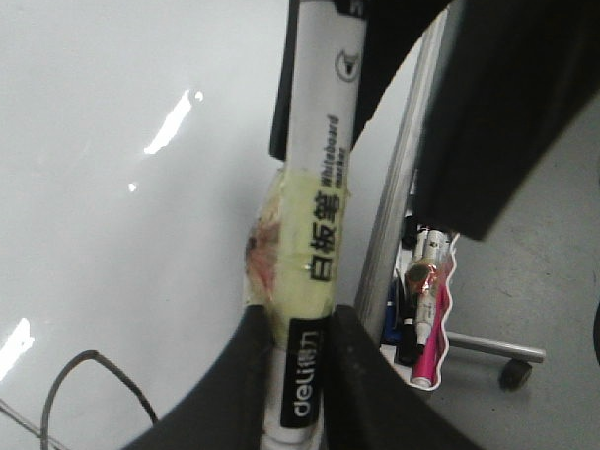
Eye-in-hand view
depth reading for the spot at (142, 111):
19.9 cm.
nearer the camera, the spot at (390, 87) or the taped pen seen at (319, 213):
The taped pen seen at (319, 213).
depth to the spot at (90, 30):
19.5 cm.
the spot at (361, 436) depth (from camera):
6.9 cm.
the spot at (310, 111) depth value:
9.6 cm.
